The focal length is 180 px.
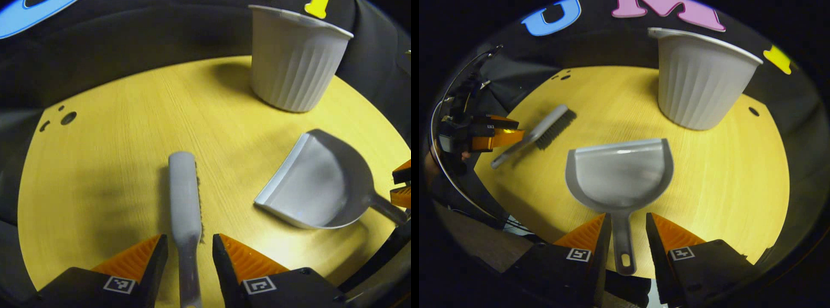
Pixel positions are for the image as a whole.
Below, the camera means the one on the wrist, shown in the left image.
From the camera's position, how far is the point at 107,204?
22.4 cm

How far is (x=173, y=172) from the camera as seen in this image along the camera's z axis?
191mm

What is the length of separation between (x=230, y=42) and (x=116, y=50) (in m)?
0.289

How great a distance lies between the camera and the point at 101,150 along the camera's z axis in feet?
0.914

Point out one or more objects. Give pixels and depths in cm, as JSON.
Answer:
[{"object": "bin", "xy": [296, 60], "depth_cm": 22.2}, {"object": "worktop", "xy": [103, 177], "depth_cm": 24.9}]

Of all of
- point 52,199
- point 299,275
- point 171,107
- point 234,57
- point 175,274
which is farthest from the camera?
point 234,57

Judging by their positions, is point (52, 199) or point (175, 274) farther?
point (52, 199)

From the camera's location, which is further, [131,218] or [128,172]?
[128,172]

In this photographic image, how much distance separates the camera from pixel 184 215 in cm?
16.3

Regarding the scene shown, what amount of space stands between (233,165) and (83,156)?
0.869 ft

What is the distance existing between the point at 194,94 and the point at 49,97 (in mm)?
381

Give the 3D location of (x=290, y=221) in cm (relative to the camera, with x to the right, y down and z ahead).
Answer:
(11.8, 10.2, 20.2)

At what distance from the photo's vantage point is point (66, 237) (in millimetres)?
186

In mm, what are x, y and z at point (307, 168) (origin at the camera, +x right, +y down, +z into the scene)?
(173, 25, 260)

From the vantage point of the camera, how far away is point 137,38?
0.899 ft

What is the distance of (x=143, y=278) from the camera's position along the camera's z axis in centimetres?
6.9

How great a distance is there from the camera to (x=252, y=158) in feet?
0.906

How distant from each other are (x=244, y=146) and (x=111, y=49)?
1.152 ft
